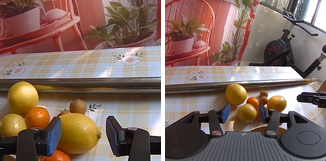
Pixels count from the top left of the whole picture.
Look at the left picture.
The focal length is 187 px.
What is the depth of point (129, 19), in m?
0.812
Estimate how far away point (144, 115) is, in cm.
26.3
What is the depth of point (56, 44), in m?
0.750
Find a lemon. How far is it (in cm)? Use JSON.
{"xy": [79, 137], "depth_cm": 21.1}
